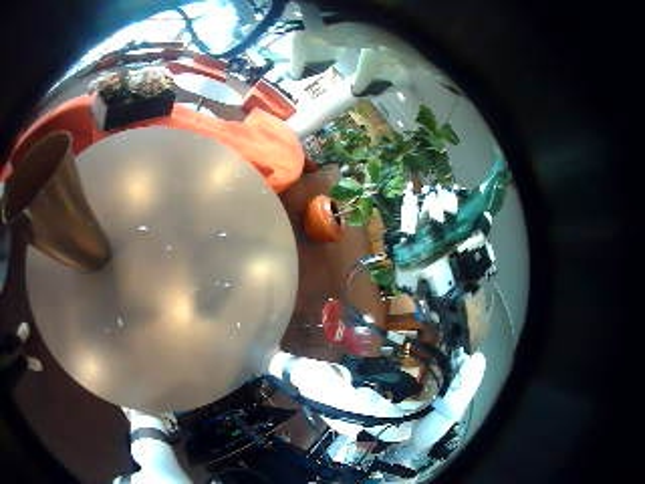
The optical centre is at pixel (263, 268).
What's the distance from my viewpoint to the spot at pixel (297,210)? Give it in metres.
2.056 metres

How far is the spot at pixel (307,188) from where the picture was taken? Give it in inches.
95.5 inches

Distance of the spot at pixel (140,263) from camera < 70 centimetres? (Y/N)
Y

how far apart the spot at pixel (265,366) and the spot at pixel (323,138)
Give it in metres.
4.759 metres

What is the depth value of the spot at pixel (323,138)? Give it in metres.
2.949 metres

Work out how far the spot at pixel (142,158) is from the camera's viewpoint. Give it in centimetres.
29.5 centimetres

